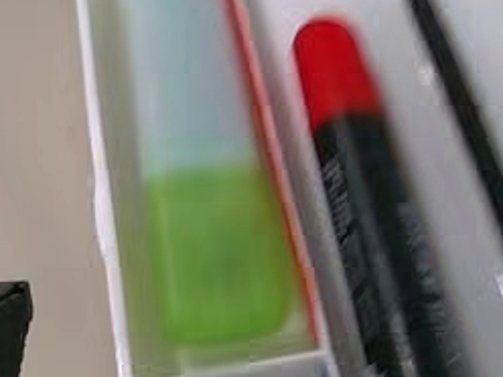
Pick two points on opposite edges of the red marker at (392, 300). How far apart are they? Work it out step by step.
Real span ≈ 1.7 cm
Opposite edges: (356, 311), (438, 288)
Span in pixels = √((438 - 356)² + (311 - 288)²) = 85 px
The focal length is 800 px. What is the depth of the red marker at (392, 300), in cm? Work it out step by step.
Distance = focal length · real span / span in pixels = 800 · 1.7 / 85 = 16.0 cm
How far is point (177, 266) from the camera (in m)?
0.167
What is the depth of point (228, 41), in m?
0.197
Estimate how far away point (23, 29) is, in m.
0.215
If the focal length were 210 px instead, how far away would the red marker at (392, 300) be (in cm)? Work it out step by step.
Distance = focal length · real span / span in pixels = 210 · 1.7 / 85 = 4.2 cm
